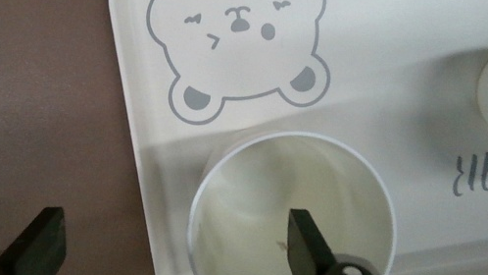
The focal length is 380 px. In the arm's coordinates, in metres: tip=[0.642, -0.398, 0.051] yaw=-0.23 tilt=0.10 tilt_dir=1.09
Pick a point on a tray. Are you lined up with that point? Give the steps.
Tray: pixel (367, 15)
Where the gripper would land: (180, 195)
Gap right in the picture ≈ 0.111 m
Gap up in the picture ≈ 0.102 m
Picture right, in the arm's axes = (cos(yaw), sin(yaw)) = (cos(-0.23), sin(-0.23)) = (0.974, -0.228)
Picture up, in the arm's axes = (-sin(yaw), cos(yaw)) = (0.228, 0.974)
Move = gap right × picture right + gap up × picture up = 0.111 × (0.974, -0.228) + 0.102 × (0.228, 0.974) = (0.131, 0.074) m
Target = tip + move = (0.642, -0.398) + (0.131, 0.074) = (0.773, -0.324) m
Length of the move = √(0.131² + 0.074²) = 0.150 m
Lined up (within 0.02 m)? 0.150 ≥ 0.02, so no
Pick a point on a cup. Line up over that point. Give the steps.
Cup: pixel (268, 174)
Where the gripper would land: (180, 195)
Gap right in the picture ≈ 0.051 m
Gap up in the picture ≈ 0.011 m
Picture right, in the arm's axes = (cos(yaw), sin(yaw)) = (cos(-0.23), sin(-0.23)) = (0.974, -0.228)
Picture up, in the arm's axes = (-sin(yaw), cos(yaw)) = (0.228, 0.974)
Move = gap right × picture right + gap up × picture up = 0.051 × (0.974, -0.228) + 0.011 × (0.228, 0.974) = (0.052, -0.001) m
Target = tip + move = (0.642, -0.398) + (0.052, -0.001) = (0.694, -0.399) m
Length of the move = √(0.052² + (-0.001)²) = 0.052 m
Lined up before moving (within 0.02 m)? 0.052 ≥ 0.02, so no
